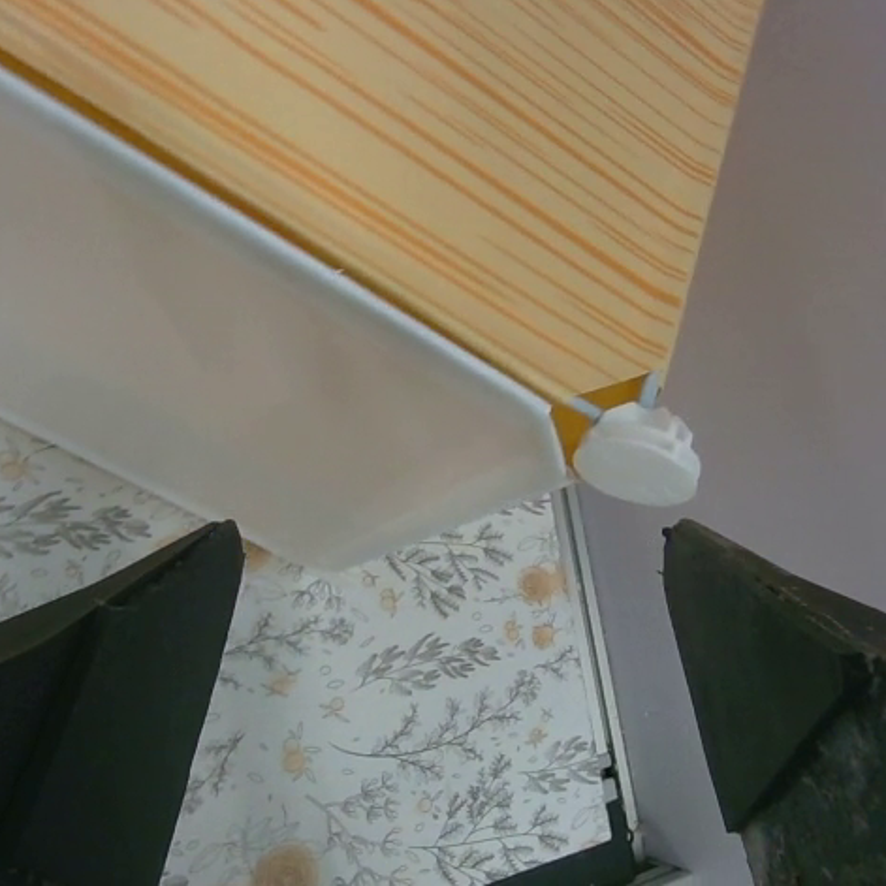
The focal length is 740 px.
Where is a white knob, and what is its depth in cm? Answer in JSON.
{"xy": [636, 454], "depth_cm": 20.7}
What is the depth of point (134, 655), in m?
0.10
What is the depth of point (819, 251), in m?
0.42
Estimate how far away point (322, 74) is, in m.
0.20
